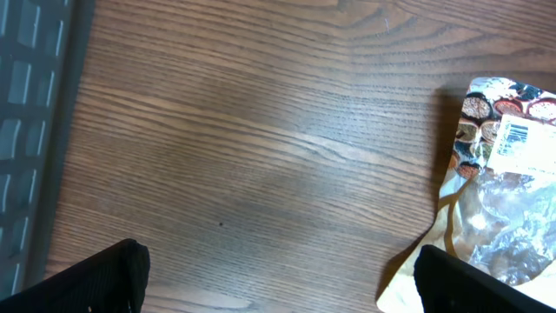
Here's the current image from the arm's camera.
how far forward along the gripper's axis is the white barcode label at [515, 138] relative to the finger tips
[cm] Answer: ~12.3 centimetres.
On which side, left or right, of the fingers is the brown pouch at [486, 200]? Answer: Right.
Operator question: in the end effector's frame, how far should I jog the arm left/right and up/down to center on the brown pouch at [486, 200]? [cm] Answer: Right 16.9 centimetres, down 5.9 centimetres.
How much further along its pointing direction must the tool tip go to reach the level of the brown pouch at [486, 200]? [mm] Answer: ~118 millimetres.
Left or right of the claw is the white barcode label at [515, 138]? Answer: Right.
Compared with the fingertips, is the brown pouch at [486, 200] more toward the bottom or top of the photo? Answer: Top.
